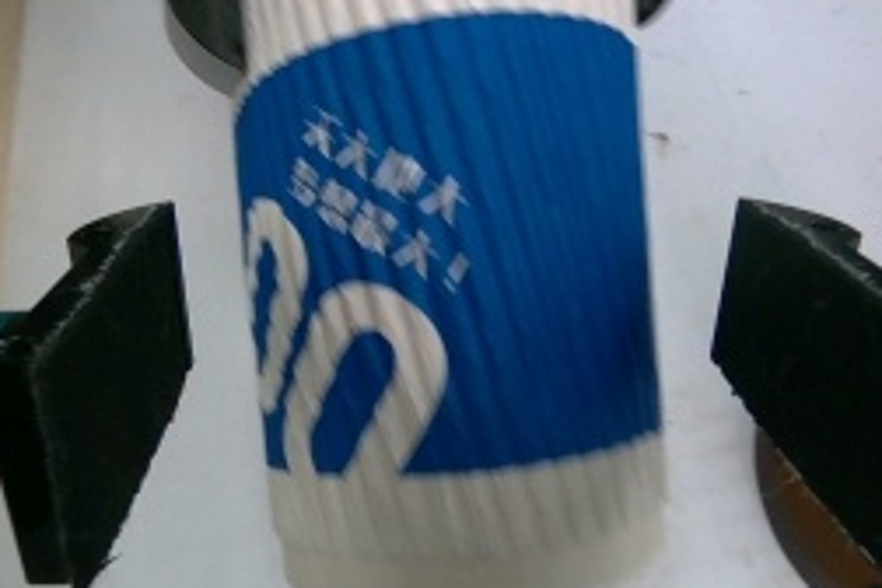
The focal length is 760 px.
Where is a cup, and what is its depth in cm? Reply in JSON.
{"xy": [439, 306], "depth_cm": 8.6}
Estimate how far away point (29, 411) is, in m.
0.067
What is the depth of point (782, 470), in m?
0.250
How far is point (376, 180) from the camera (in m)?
0.086
